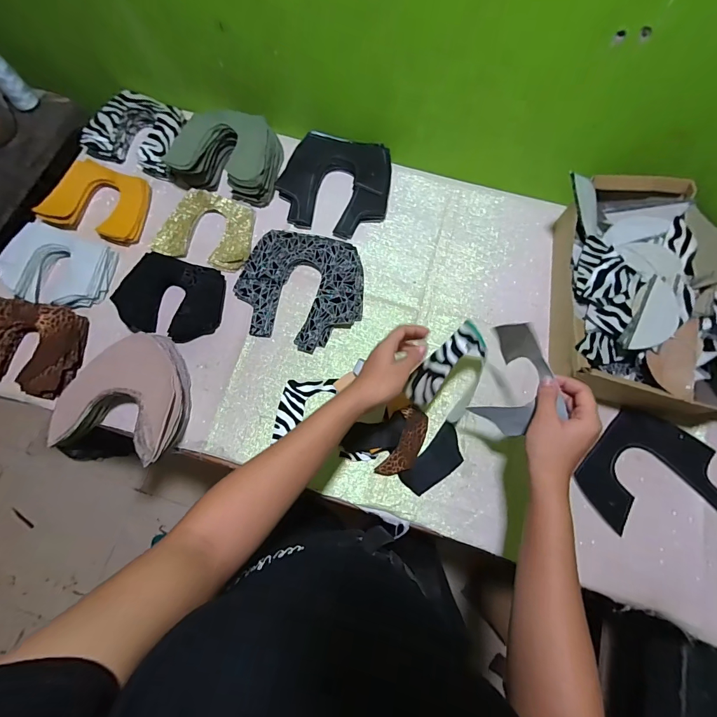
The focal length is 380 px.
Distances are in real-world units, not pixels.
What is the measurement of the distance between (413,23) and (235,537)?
66.0 cm

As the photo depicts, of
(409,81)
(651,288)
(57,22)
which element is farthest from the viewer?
(57,22)

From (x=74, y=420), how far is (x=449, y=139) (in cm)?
73.4

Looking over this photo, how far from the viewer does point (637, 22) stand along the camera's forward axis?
1.447 feet

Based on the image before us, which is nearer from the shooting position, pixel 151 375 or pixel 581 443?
pixel 581 443

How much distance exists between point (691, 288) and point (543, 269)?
0.20m

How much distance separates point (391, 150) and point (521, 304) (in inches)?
15.01

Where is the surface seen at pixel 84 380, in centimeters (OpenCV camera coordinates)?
(-39.0, 3.1, 53.8)

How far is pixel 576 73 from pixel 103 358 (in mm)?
756

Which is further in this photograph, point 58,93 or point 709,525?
point 58,93

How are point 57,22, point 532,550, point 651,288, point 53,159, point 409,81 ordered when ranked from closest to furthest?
point 532,550
point 651,288
point 409,81
point 57,22
point 53,159

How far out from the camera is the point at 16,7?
69.0cm

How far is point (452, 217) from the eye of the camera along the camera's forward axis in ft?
2.27

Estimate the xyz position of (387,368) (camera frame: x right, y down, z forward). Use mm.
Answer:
(34, 11, 438)

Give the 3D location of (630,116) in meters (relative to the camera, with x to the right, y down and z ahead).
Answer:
(0.412, -0.367, 0.572)

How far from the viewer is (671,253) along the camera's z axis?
0.54m

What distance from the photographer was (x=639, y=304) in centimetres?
51.5

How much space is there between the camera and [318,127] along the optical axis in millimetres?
718

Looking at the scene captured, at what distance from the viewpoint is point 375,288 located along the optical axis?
0.64 m

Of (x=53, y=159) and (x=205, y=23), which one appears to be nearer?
(x=205, y=23)

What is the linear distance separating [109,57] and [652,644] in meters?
1.41

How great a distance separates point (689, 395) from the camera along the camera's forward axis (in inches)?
18.69

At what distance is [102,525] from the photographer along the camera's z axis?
123.4 centimetres
